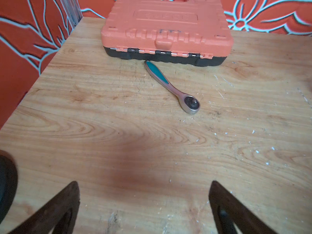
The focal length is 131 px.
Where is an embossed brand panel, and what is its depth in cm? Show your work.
Pixel: (165, 16)
Opposite edges: (135, 14), (197, 18)
Apparent size = √((197 − 135)² + (18 − 14)²) = 62 px
Actual size ≈ 13.6 cm
Depth = focal length × actual size ÷ apparent size = 131 × 13.6 ÷ 62 = 28.7 cm
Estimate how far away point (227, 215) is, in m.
0.07
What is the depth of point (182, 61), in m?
0.28
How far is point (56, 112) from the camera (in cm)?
24.1
